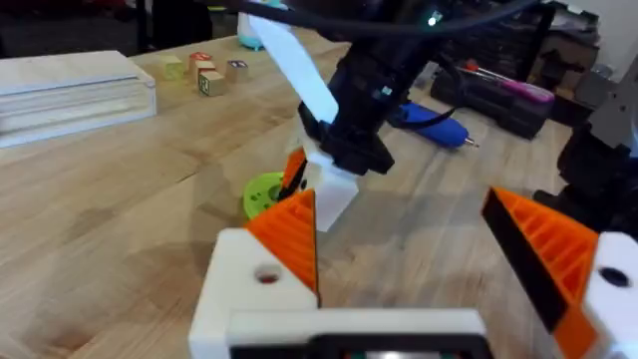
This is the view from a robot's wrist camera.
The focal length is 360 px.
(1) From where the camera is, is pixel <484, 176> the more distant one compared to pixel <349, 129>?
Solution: yes
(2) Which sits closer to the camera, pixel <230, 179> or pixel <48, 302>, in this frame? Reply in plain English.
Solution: Pixel <48, 302> sits closer.
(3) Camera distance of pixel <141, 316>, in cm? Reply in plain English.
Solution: Looks like 28.0 centimetres.
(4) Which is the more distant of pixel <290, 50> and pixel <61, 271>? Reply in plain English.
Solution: I'd go with pixel <61, 271>.
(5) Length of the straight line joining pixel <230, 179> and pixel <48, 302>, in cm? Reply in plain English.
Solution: About 21.2 centimetres, straight-line.
